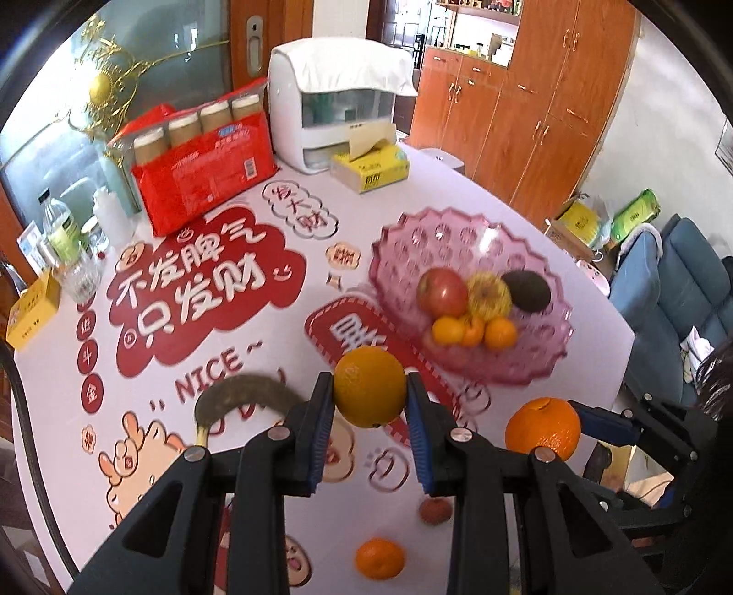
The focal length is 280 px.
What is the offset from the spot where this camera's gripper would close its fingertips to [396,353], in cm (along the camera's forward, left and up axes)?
(19.9, -3.9, -1.6)

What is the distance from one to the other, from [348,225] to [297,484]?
1.423ft

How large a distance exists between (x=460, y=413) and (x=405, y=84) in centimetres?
63.3

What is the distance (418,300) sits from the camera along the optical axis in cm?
33.8

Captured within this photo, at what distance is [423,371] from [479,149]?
76.61 inches

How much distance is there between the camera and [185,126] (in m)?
0.326

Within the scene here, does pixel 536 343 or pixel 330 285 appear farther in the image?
pixel 330 285

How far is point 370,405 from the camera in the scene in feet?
0.346

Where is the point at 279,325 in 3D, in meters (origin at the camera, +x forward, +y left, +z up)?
(0.337, 0.105, -0.019)

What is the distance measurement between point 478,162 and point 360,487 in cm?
209.4

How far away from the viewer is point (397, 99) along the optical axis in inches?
93.13

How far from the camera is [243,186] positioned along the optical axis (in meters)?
0.486

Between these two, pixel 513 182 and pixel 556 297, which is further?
pixel 513 182

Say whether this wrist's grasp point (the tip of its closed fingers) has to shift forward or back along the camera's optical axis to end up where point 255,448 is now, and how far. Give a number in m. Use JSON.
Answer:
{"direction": "back", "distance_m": 0.061}

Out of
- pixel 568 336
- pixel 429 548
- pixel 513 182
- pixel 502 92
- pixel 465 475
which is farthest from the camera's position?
pixel 513 182

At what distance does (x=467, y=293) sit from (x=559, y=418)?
223 millimetres

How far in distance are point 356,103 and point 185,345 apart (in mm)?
546

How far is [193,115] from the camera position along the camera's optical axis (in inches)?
12.91

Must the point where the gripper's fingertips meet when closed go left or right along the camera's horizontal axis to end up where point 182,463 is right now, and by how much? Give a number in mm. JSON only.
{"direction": "left", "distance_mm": 52}

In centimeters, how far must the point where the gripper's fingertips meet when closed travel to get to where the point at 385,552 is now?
18.3

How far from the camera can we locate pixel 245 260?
39.5cm

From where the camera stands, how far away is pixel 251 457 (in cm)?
6.6

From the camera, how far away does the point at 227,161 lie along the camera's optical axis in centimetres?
42.2

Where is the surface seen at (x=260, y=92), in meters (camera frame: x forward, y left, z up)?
(0.399, 0.203, 0.426)

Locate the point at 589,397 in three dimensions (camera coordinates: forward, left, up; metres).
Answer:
(0.305, -0.335, -0.130)

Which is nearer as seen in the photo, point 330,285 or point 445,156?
point 330,285

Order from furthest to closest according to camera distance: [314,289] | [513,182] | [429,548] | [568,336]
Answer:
[513,182] > [314,289] > [568,336] > [429,548]
